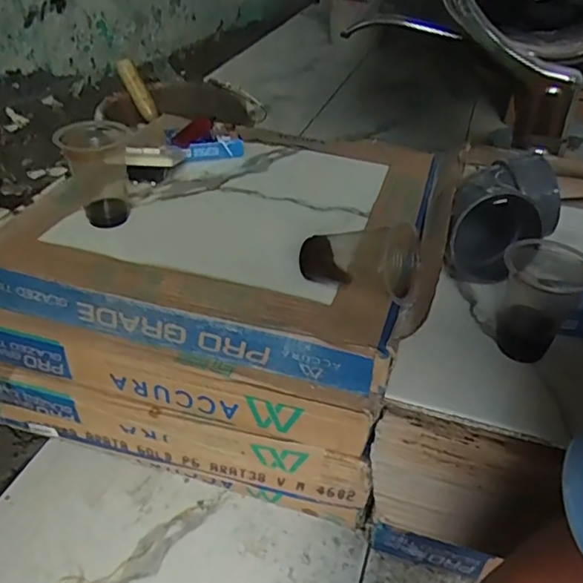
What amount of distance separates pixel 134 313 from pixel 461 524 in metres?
0.33

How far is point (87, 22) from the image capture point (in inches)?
69.79

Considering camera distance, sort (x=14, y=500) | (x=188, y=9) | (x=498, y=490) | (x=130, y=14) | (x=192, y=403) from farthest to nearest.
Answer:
(x=188, y=9), (x=130, y=14), (x=14, y=500), (x=192, y=403), (x=498, y=490)

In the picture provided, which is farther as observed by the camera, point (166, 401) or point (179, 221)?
point (179, 221)

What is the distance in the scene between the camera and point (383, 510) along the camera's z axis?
0.46 metres

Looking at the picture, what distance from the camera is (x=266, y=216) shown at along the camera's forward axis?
619mm

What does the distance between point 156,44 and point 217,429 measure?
6.342 ft

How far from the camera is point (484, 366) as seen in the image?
0.49 metres

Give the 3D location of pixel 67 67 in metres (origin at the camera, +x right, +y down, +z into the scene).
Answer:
(-0.690, -0.690, 1.742)

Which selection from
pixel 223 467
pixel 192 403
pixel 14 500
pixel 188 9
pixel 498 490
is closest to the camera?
pixel 498 490

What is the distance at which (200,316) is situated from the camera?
1.589 feet

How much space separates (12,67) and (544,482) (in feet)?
5.53

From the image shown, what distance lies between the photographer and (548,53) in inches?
33.04

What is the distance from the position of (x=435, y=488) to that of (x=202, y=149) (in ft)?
1.60

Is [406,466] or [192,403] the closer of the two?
[406,466]

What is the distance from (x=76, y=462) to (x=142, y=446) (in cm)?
14.6

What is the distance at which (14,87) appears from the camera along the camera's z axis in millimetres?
1596

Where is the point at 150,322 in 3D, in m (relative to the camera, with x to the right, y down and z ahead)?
(-0.127, 0.028, 0.509)

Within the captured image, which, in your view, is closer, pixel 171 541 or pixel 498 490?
pixel 498 490

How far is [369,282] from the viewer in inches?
19.49

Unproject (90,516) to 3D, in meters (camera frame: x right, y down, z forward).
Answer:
(-0.222, 0.248, 0.621)

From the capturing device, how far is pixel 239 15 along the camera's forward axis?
2.55 m

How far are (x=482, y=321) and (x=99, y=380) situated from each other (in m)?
0.37
